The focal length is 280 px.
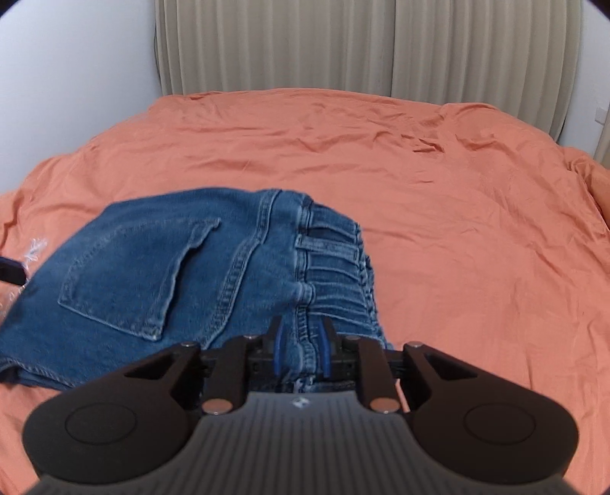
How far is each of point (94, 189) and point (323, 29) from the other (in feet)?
4.58

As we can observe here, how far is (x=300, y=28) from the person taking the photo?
1.14m

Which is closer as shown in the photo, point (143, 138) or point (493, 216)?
point (493, 216)

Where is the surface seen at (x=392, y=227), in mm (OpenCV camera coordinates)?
(106, -35, 324)

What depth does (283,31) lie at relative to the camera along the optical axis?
116.2 cm

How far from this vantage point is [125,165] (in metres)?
0.45

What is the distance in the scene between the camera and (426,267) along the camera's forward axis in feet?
0.90

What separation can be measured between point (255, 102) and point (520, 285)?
0.85 metres

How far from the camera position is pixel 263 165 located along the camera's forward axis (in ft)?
1.42

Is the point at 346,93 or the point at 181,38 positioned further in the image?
the point at 181,38

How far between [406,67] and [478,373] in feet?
5.41

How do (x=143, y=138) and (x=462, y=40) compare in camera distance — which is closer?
(x=143, y=138)

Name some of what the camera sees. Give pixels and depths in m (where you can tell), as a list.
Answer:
- jeans (160,281)
- curtain (343,45): 1.181 m
- bed (457,228): 0.327 m

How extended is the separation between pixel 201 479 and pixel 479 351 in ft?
0.78

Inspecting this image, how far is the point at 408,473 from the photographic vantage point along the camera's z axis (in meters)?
0.04

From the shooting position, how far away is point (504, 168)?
1.593 ft

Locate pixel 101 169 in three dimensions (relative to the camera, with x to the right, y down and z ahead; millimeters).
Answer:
(-406, -176, 444)

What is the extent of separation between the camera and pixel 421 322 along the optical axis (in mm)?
223
